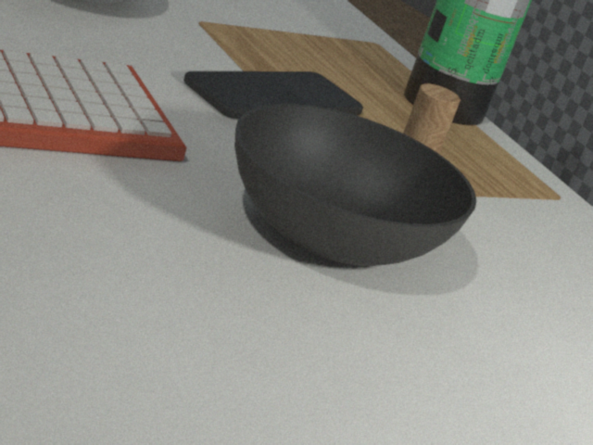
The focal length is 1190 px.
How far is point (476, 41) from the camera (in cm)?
101.0
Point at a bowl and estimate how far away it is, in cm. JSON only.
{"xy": [349, 181], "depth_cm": 82.7}
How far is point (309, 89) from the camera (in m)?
0.99
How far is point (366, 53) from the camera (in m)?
1.15
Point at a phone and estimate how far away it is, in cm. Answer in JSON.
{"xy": [268, 90], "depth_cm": 95.7}
